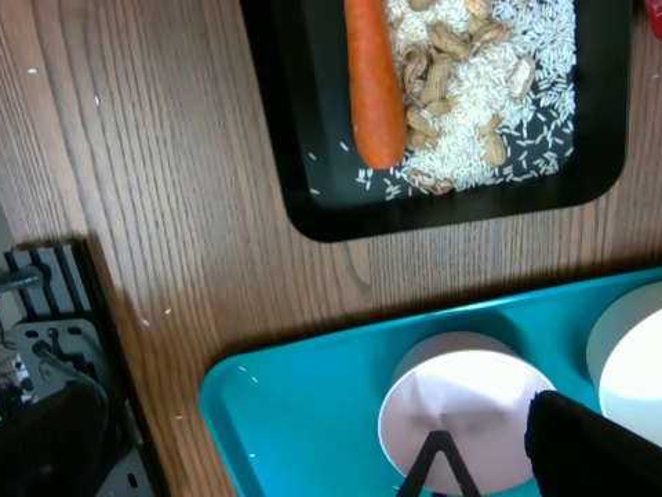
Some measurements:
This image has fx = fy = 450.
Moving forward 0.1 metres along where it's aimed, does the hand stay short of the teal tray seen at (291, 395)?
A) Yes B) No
A

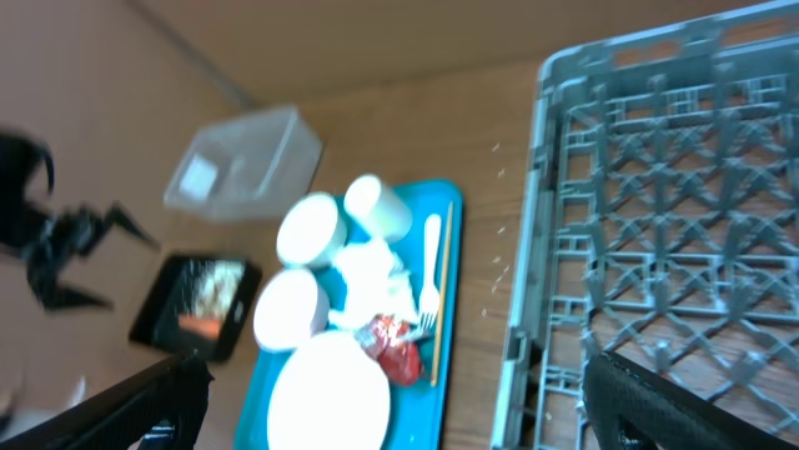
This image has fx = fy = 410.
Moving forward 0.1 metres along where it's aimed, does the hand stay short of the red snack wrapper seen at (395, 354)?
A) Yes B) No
A

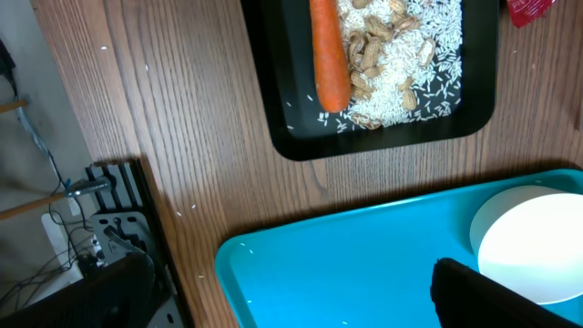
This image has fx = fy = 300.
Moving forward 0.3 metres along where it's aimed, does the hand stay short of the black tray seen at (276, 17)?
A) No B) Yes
A

